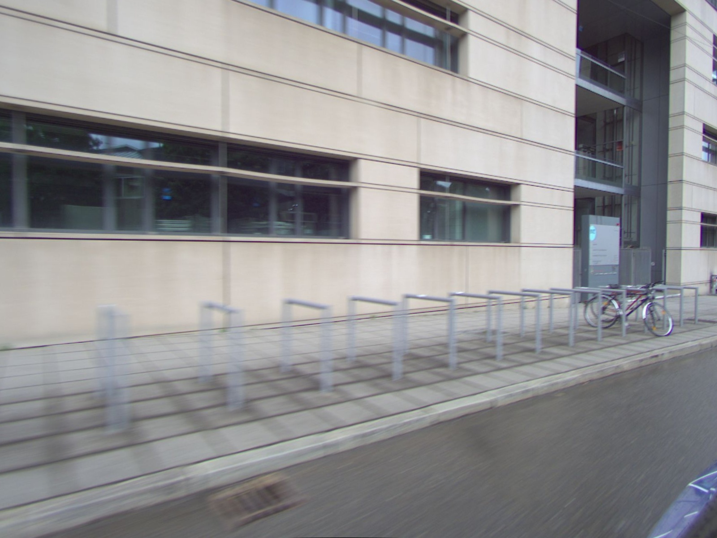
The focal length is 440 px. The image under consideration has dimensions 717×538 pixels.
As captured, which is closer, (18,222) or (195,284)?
(18,222)

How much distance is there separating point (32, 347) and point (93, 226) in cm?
206

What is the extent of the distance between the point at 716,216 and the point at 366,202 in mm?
24214

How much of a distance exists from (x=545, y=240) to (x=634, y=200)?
13.9 meters

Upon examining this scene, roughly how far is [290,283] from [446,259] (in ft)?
14.6

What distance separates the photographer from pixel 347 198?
1008 centimetres

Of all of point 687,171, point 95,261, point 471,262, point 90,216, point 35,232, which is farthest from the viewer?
point 687,171

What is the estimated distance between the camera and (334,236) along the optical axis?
9988mm

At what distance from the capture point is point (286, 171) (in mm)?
9178

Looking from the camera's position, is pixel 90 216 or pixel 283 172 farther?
pixel 283 172

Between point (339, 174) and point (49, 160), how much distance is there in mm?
5576

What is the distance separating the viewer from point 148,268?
7203mm

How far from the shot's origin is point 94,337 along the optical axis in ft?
22.1

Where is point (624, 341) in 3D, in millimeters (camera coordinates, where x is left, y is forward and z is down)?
(-4674, 7991, 1234)

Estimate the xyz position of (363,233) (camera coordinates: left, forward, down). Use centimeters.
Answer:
(-10, 983, -75)

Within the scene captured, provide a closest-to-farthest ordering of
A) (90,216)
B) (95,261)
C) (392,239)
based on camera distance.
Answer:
(95,261), (90,216), (392,239)

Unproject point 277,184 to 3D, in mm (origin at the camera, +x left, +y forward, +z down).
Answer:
(1703, 9277, -1707)

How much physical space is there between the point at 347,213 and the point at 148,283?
4536 mm

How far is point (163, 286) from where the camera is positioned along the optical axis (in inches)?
289

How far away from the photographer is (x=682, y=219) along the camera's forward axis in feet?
68.5

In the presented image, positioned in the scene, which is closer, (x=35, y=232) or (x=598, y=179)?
(x=35, y=232)

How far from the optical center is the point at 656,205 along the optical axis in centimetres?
2345

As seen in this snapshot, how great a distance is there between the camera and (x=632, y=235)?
80.0ft
